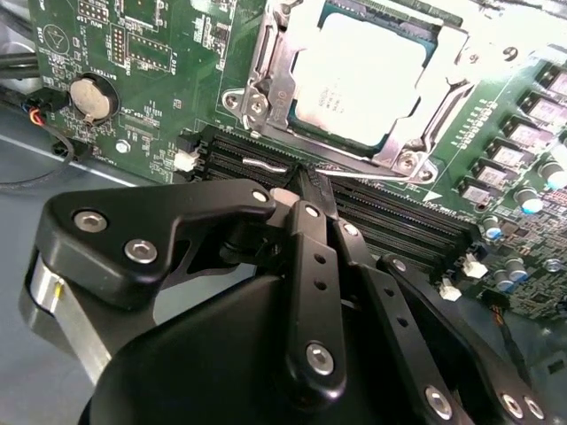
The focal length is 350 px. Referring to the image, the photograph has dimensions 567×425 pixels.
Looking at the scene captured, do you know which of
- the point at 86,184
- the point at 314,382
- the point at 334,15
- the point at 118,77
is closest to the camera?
the point at 314,382

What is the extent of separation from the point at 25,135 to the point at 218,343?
0.199 metres

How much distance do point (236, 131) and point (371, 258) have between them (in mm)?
89

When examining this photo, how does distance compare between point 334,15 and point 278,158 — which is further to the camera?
point 278,158

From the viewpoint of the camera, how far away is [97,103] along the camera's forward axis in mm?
168

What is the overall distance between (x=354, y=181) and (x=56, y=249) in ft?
0.435

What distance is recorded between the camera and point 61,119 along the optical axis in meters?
0.186

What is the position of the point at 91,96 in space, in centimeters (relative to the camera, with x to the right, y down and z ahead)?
(-9.1, -5.4, 16.6)

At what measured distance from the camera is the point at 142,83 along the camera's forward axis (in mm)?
163

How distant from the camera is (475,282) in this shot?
7.74 inches

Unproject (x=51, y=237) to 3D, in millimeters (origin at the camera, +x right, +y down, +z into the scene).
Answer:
(-45, 6, 68)

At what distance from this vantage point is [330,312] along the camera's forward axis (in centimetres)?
7.7

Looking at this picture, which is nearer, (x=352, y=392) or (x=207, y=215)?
(x=352, y=392)

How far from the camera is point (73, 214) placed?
73 millimetres

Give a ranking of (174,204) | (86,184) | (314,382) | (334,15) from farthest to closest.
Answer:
(86,184) > (334,15) > (174,204) > (314,382)

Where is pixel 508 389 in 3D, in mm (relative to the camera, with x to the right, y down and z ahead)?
(55, 44, 84)

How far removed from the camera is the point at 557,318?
19.9 cm

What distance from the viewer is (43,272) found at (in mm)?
73

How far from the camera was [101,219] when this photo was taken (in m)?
0.075

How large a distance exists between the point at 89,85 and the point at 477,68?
0.166 metres

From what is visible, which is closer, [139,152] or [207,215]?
[207,215]

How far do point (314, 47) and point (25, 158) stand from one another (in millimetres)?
163

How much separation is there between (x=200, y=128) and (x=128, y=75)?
4.0 cm
